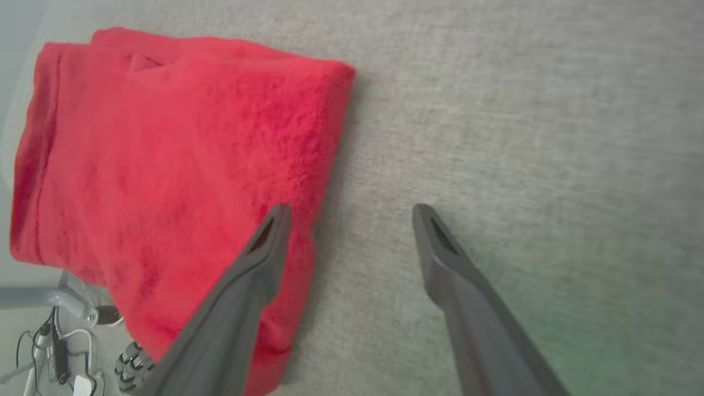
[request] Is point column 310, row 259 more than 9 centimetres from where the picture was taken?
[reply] yes
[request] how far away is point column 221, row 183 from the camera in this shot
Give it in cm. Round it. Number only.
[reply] 12
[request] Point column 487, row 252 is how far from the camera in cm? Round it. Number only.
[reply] 10
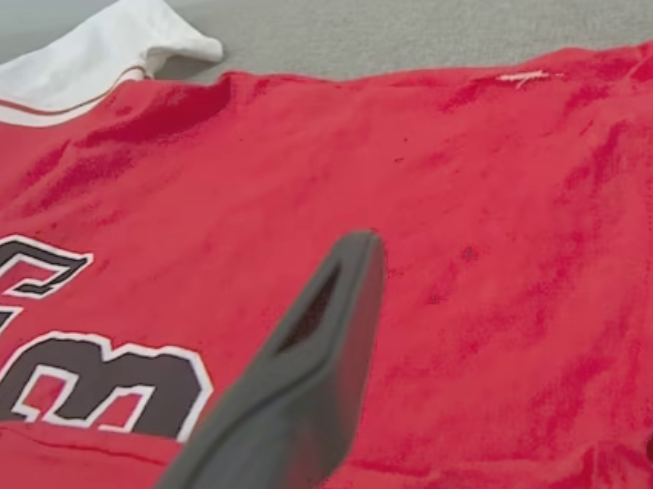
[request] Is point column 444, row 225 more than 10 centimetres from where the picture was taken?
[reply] yes
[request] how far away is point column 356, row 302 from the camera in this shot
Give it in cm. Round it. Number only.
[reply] 10
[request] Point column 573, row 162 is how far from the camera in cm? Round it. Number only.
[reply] 23
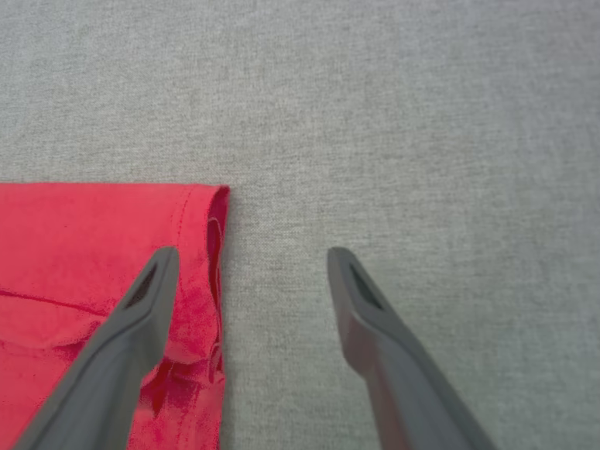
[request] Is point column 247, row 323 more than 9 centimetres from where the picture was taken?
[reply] yes
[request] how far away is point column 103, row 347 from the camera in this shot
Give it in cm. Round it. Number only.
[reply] 7
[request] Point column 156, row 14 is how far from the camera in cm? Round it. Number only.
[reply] 21
